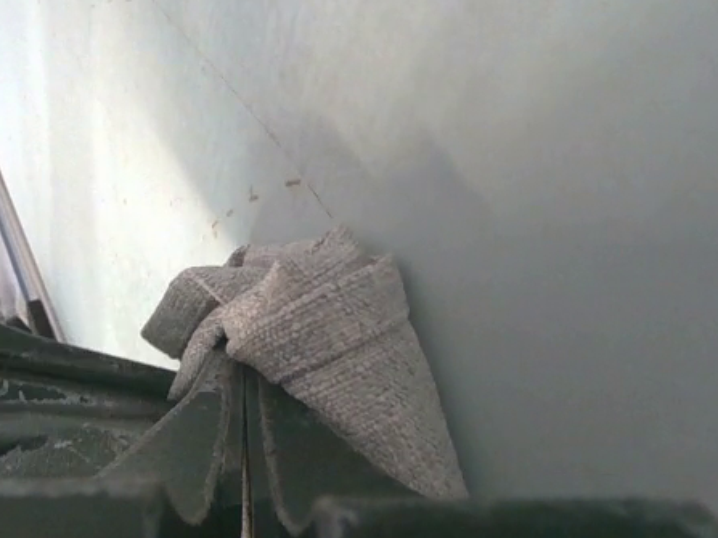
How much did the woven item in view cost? Can't tell from the photo
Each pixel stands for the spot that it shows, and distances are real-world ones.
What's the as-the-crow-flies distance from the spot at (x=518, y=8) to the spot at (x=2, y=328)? Estimated: 110 millimetres.
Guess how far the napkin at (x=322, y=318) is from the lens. Approximately 112 millimetres.
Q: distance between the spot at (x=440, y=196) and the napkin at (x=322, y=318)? Estimated: 27 millimetres.
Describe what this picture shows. A crumpled taupe-grey cloth sits at the tips of a dark gripper, over a pale, smooth surface with a thin line and a few small brown marks.
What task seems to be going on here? Gripping or moving a cloth
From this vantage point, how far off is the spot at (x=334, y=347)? Its depth is about 111 millimetres.
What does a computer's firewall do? It monitors network traffic and blocks connections that its rules don't allow.
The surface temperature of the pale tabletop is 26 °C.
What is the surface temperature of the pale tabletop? The pale tabletop's surface temperature is 26 °C.
